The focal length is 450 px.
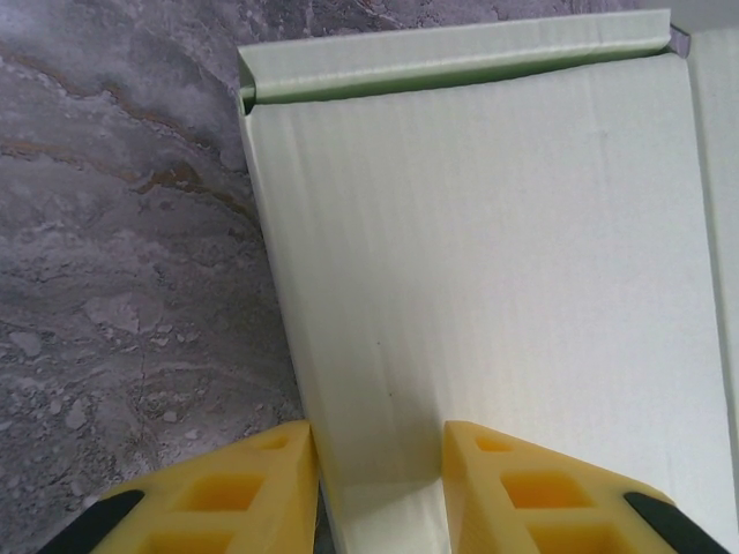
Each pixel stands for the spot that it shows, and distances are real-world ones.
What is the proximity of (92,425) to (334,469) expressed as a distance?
51 mm

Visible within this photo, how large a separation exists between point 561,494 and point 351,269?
5.0 centimetres

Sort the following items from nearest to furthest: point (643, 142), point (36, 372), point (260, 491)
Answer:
1. point (260, 491)
2. point (36, 372)
3. point (643, 142)

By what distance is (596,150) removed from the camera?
103 mm

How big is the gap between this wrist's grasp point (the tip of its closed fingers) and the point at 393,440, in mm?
5

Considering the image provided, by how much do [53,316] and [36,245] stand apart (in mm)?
14

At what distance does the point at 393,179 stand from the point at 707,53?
3.51 inches

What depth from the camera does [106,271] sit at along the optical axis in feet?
0.312

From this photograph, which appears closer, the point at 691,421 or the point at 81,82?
the point at 81,82

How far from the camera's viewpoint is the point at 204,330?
108 mm

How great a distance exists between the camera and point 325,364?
8.4 cm

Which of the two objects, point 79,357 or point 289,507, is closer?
point 289,507

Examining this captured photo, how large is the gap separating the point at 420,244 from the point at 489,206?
0.70 inches

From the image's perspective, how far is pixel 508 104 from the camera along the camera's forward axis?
0.313 ft

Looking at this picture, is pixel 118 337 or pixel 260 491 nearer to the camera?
pixel 260 491

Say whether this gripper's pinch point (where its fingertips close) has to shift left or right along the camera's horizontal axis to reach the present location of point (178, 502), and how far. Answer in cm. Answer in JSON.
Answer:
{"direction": "left", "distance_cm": 2.9}

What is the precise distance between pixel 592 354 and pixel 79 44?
132 millimetres

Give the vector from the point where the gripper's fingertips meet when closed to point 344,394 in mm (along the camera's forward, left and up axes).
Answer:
(-7, 7, 13)

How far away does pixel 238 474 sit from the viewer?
7.0 centimetres

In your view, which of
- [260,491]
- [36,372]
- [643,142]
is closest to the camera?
[260,491]

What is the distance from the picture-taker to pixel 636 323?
0.365 feet

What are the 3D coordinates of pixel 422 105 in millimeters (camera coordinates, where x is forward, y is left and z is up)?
(89, -9, 34)

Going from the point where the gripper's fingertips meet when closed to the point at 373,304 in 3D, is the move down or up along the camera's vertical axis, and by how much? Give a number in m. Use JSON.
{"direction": "up", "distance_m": 0.030}

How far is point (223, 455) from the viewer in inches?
2.93

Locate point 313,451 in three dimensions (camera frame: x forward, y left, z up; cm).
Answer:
(8.5, 1.2, -3.3)

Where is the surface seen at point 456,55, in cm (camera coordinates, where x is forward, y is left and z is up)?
(9.1, -1.6, 4.5)

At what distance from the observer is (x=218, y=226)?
0.367ft
